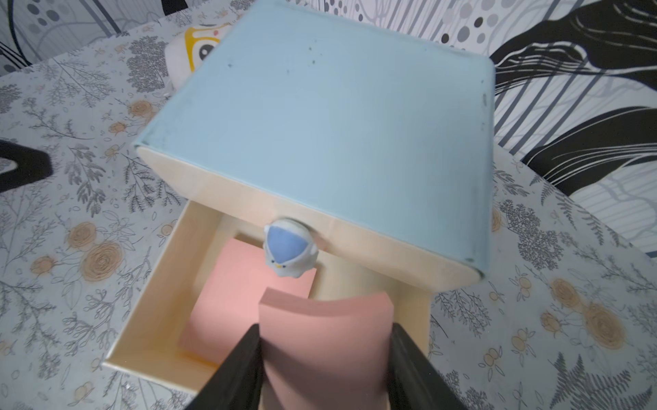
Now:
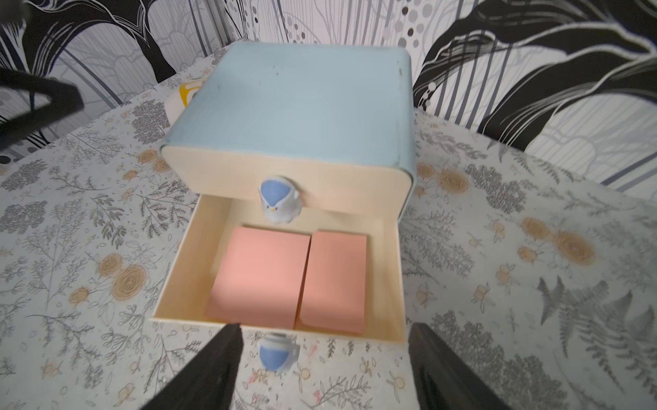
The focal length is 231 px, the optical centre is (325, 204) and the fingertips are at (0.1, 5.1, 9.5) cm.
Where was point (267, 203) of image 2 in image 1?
[272, 257]
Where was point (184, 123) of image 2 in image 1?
[176, 113]
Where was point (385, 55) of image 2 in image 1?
[466, 67]
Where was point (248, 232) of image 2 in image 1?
[242, 248]
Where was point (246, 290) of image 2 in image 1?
[231, 324]
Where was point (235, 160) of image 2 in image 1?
[239, 189]
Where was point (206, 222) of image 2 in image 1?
[193, 228]
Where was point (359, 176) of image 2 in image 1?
[412, 255]
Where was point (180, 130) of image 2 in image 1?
[167, 124]
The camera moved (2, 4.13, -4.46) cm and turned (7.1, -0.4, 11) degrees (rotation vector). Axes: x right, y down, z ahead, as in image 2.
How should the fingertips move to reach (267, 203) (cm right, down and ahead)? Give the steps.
In image 1: (272, 257)
Lens distortion: small
With the camera's turn undone = (272, 257) rotated by (-7.1, 0.4, -11) degrees = (286, 297)
Disparity in y = 297 - 203 = 94 px
Pixels from centre = 297 - 204 = 93 px
Depth = (focal length × move down - pixels from centre × move ahead) / disparity = (231 × 4.13 - 93 × (-4.46)) / 94 = (954.03 - (-414.78)) / 94 = 1368.81 / 94 = 14.6 cm
Right of the camera = (x - centre x) × depth / focal length = (267 - 325) × 14.6 / 231 = -3.7 cm
Down from the camera = (y - centre y) × depth / focal length = (203 - 204) × 14.6 / 231 = -0.1 cm
Offset = (right, down, depth) - fingertips = (-3.7, -0.1, 14.6) - (0.1, 5.1, 9.5) = (-3.8, -5.2, 5.1) cm
If I closed now, would that point be between the fingertips? no
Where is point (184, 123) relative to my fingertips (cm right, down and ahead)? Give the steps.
In image 1: (176, 113)
Lens distortion: small
With the camera's turn undone = (176, 113) rotated by (-7.1, 0.4, -11) degrees = (172, 173)
Disparity in y = 173 - 123 = 50 px
Pixels from centre = 173 - 204 = -31 px
Depth = (focal length × move down - pixels from centre × move ahead) / disparity = (231 × 4.13 - (-31) × (-4.46)) / 50 = (954.03 - 138.26) / 50 = 815.77 / 50 = 16.3 cm
Right of the camera ≈ -9.9 cm
Down from the camera ≈ -5.4 cm
Offset = (right, down, depth) - fingertips = (-9.9, -5.4, 16.3) - (0.1, 5.1, 9.5) = (-10.0, -10.5, 6.8) cm
If I closed now, would that point be between the fingertips? no
